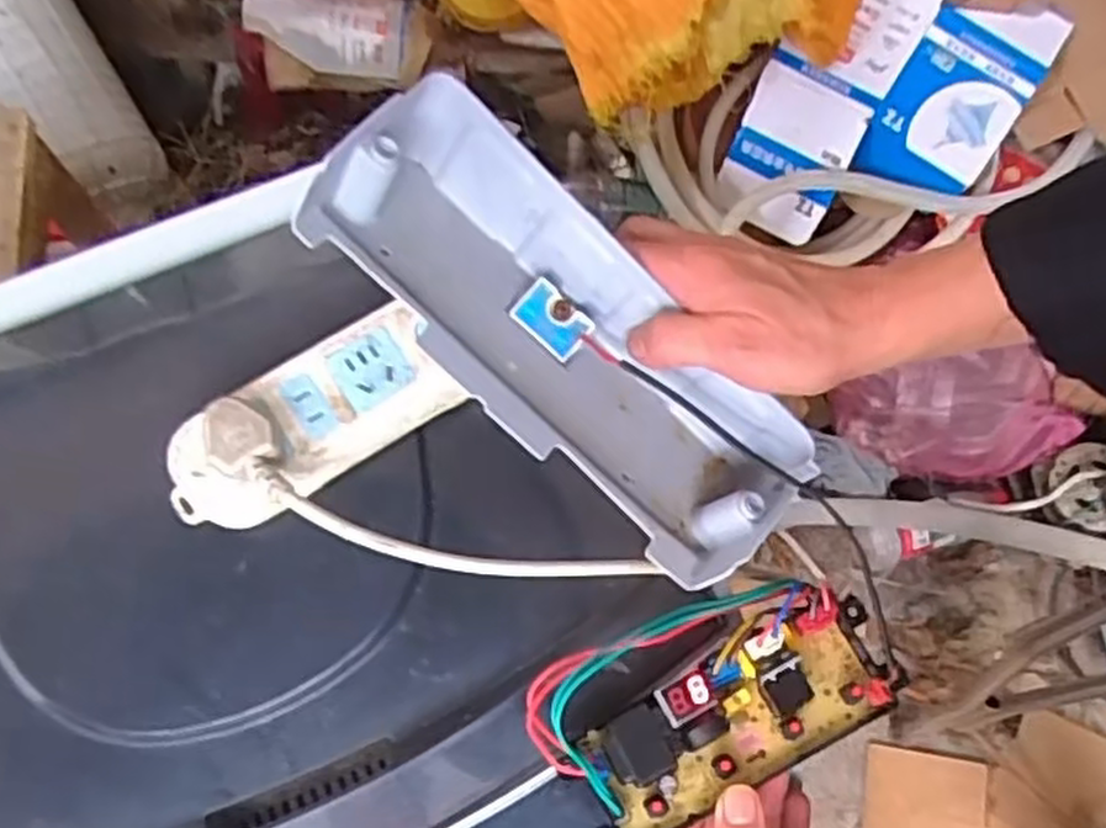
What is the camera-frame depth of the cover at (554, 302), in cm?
44.0
